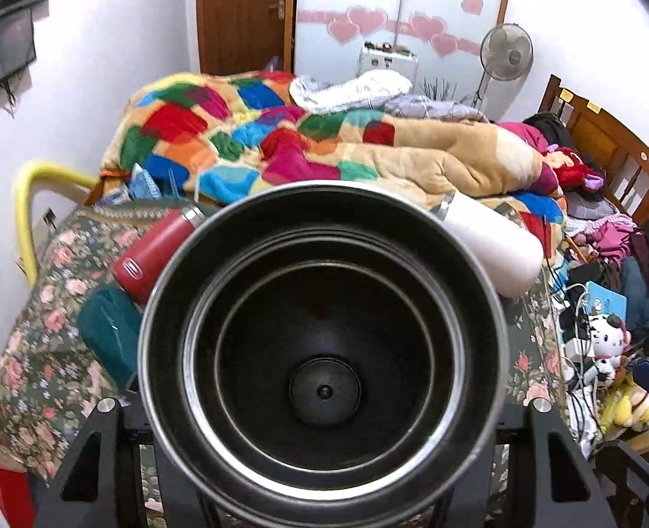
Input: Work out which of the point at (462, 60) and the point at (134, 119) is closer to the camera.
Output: The point at (134, 119)
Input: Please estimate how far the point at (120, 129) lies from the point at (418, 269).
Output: 87.0 cm
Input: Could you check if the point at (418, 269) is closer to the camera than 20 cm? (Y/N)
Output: Y
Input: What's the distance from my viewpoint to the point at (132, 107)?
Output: 59.7 cm
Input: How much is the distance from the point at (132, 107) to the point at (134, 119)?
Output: 10.9 cm
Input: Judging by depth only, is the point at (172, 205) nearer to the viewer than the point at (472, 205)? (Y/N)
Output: N
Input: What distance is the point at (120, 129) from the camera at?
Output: 57.4 cm
